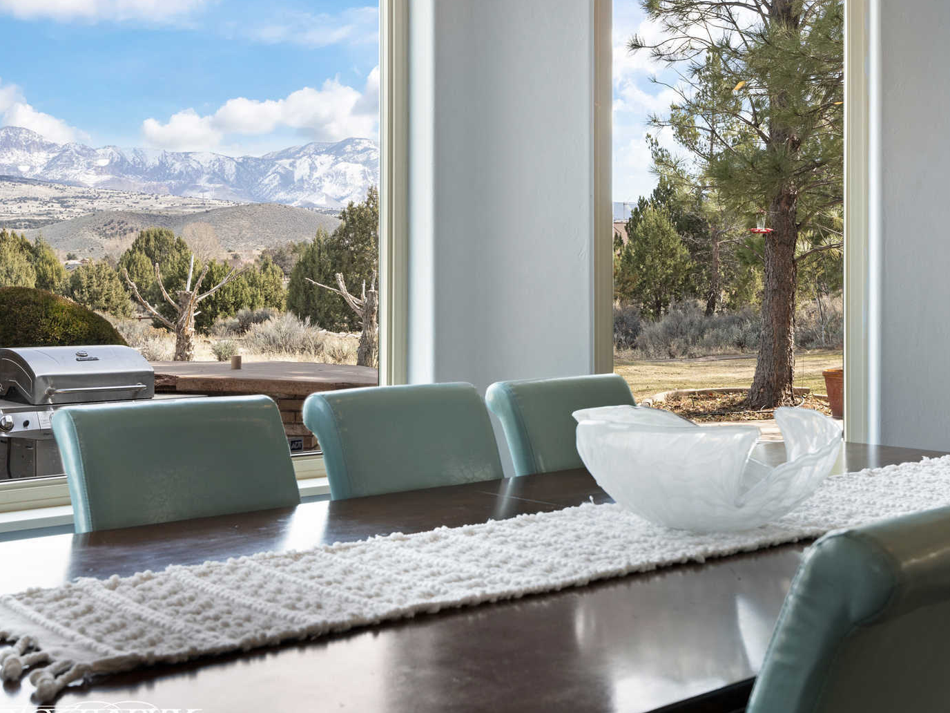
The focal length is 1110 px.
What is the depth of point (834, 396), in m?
3.60
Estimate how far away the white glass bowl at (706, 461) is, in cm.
155.3
